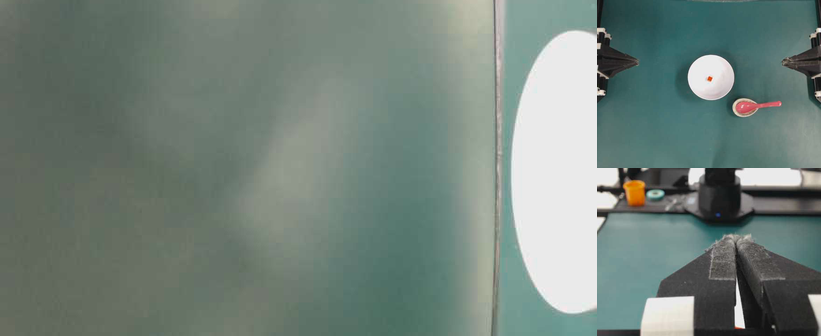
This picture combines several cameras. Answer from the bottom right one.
### Quick check: width of the orange cup seen at x=635, y=192?
[1] 0.030 metres
[2] 0.059 metres
2

### Whats the length of the orange cup seen at x=635, y=192
[1] 0.120 metres
[2] 0.056 metres
[3] 0.082 metres
3

### Give the depth of the orange cup seen at x=635, y=192 relative to the camera.
[1] 1.403 metres
[2] 0.858 metres
2

